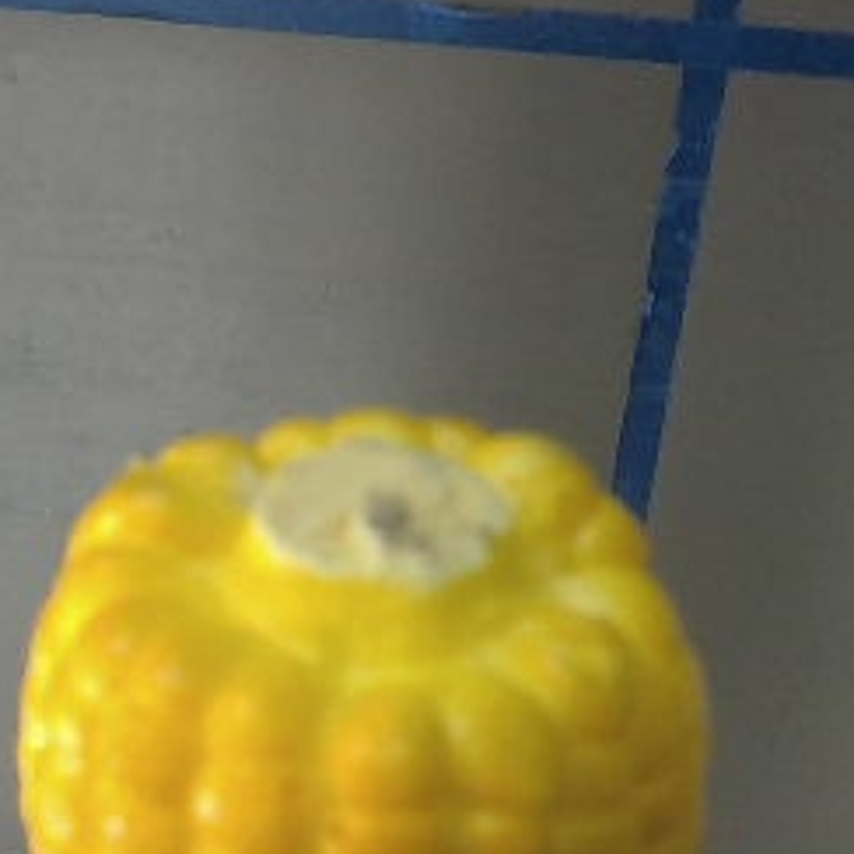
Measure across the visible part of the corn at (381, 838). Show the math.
True size ≈ 4.5 cm
Endpoints: (29, 838), (698, 838)
Size in the image = 698 - 29 = 669 px
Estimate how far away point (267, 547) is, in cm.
10.4
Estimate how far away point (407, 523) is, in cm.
10.5
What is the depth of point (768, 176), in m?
0.367
